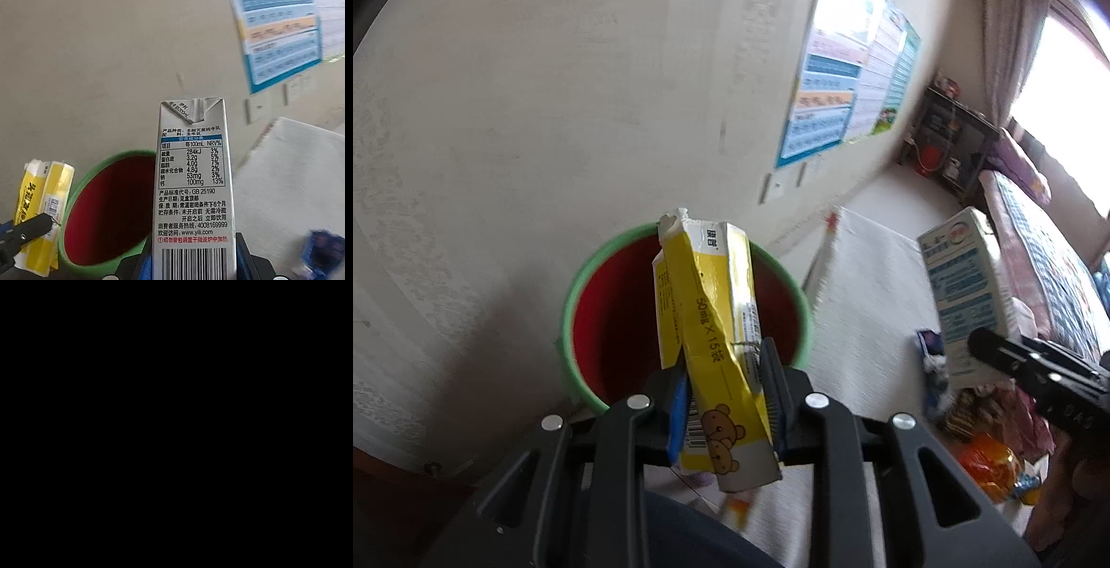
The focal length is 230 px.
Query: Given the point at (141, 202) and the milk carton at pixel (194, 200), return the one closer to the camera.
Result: The milk carton at pixel (194, 200)
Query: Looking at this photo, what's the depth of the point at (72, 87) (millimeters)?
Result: 411mm
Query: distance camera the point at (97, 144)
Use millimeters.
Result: 485mm
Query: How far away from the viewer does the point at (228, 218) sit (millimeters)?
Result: 94mm
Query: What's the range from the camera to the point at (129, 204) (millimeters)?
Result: 462mm
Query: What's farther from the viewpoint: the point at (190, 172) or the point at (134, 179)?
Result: The point at (134, 179)
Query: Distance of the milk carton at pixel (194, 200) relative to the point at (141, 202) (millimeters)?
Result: 386mm
